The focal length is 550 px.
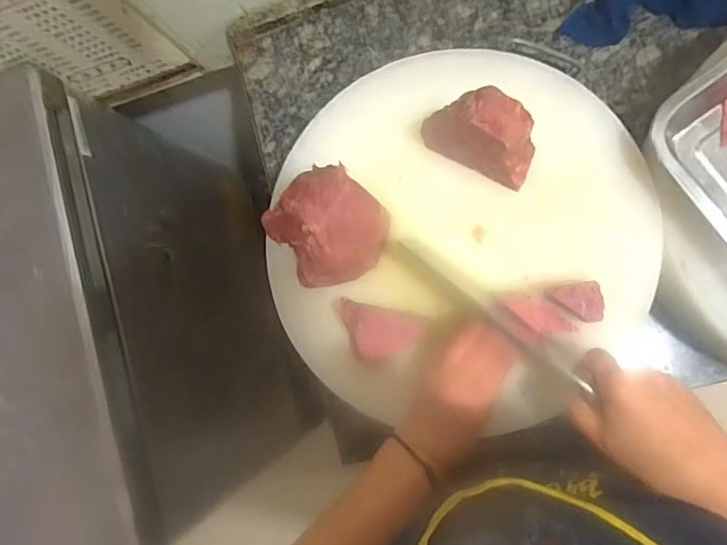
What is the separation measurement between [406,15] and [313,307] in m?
0.367

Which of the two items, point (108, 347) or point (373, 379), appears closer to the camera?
point (373, 379)

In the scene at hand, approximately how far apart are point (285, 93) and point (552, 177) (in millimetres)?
339

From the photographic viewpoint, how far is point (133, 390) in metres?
0.658

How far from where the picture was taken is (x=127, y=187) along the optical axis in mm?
758

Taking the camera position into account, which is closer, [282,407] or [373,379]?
[373,379]

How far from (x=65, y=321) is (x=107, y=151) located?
25.3cm

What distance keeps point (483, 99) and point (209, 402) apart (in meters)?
0.609

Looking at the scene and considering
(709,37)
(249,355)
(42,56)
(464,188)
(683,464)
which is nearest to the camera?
(683,464)

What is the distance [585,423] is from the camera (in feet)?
1.333

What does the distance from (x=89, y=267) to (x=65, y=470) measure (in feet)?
0.740

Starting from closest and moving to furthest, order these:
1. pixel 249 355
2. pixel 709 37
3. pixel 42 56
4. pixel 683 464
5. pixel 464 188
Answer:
pixel 683 464 < pixel 464 188 < pixel 709 37 < pixel 42 56 < pixel 249 355

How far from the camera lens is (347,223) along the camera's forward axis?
48.8 centimetres

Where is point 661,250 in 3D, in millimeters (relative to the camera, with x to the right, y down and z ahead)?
(271, -19, 497)

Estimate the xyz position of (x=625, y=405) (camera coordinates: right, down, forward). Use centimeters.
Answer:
(18.1, 9.2, 37.5)

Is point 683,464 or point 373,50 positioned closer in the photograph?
point 683,464

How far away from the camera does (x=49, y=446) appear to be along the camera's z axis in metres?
0.610

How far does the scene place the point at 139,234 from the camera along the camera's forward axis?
750 mm

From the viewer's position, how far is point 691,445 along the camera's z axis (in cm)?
35.2

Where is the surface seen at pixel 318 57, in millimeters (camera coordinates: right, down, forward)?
(-53, -258, 671)

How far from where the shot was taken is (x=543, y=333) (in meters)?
0.485

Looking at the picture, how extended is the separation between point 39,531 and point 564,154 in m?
0.690

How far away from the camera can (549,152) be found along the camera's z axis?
52.1 centimetres
